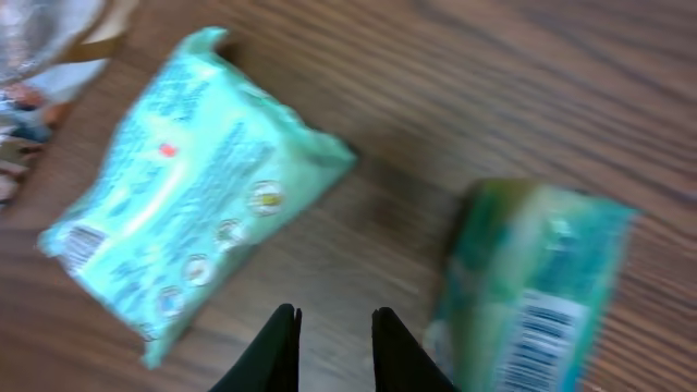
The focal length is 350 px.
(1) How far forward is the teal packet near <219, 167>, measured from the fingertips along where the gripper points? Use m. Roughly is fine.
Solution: 0.05m
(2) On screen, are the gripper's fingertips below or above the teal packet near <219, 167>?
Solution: below
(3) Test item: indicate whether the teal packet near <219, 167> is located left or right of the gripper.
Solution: left
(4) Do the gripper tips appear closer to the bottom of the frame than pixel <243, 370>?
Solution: no
